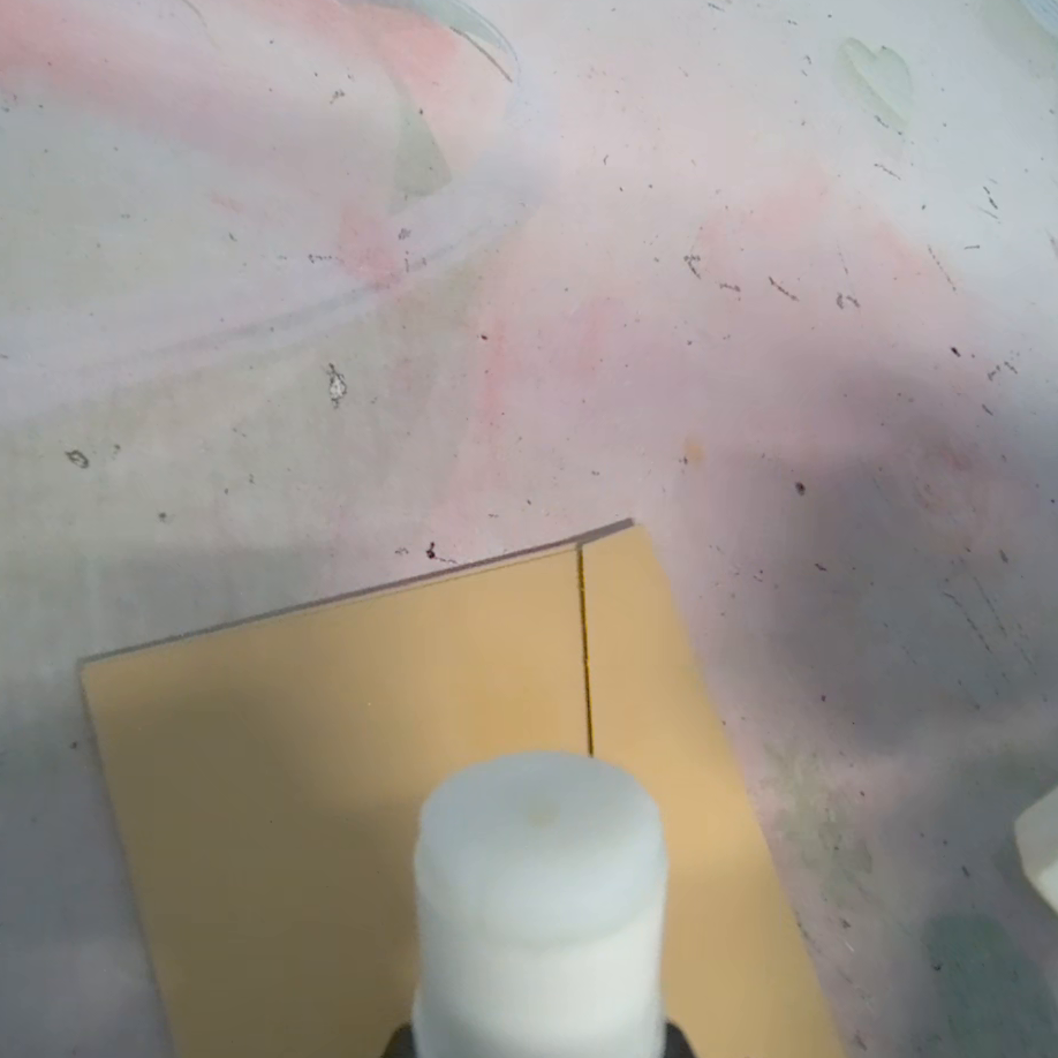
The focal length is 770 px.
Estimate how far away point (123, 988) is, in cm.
11.0
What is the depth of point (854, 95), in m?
0.272
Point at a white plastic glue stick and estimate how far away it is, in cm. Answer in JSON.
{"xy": [541, 854], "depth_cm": 6.6}
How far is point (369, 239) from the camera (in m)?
0.168
